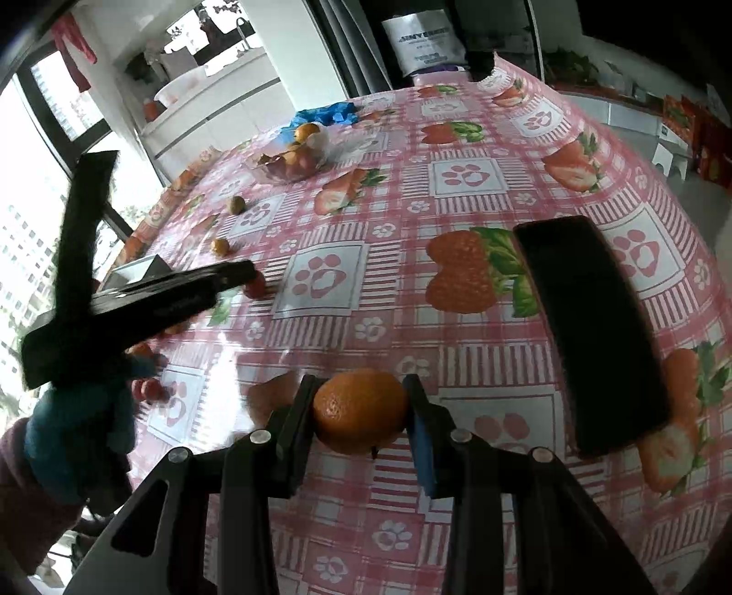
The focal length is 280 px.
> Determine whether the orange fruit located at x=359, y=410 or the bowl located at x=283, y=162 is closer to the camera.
The orange fruit.
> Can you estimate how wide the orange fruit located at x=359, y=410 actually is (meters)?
0.03 meters.
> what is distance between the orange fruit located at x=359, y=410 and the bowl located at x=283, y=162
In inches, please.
13 inches.
